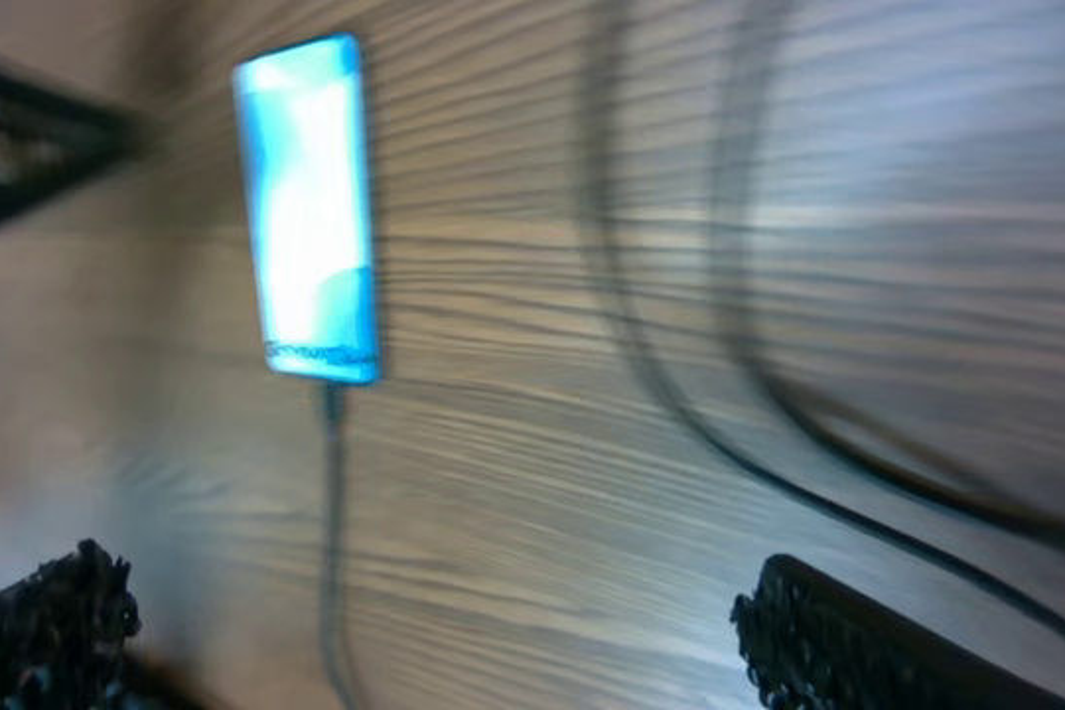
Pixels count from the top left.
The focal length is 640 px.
> How long do you think the slim smartphone @ column 298, row 85 is? In cm, please. Just the number.
15.5
> Depth reading at the slim smartphone @ column 298, row 85? In cm, please. Just the number.
29.0
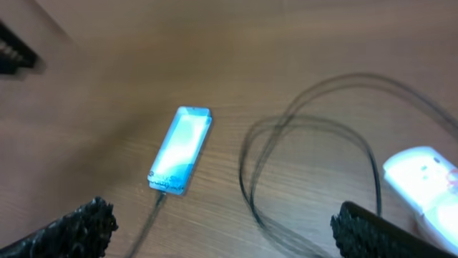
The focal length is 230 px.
> Depth reading at the slim smartphone @ column 170, row 170? In cm, please. Just the number.
39.8
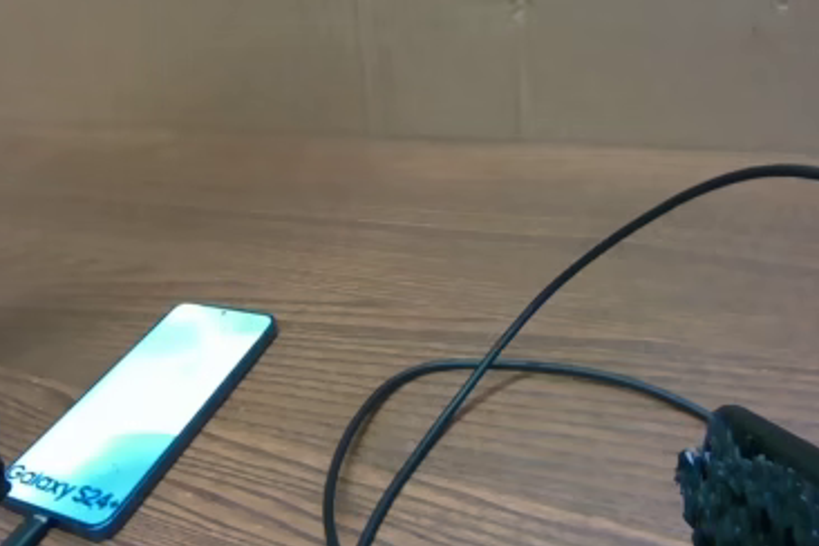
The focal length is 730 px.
> Depth reading at the slim smartphone @ column 86, row 473? In cm, please. Just the number.
34.2
